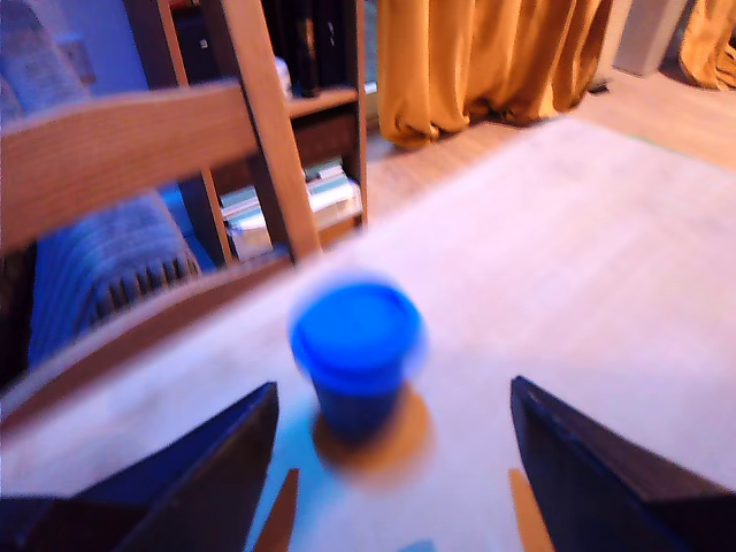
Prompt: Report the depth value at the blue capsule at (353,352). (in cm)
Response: approximately 13 centimetres

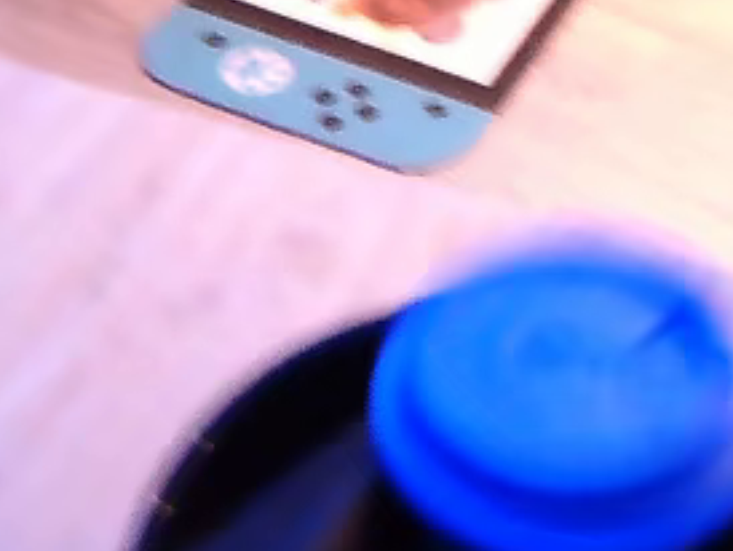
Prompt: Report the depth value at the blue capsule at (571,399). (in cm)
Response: approximately 9 centimetres

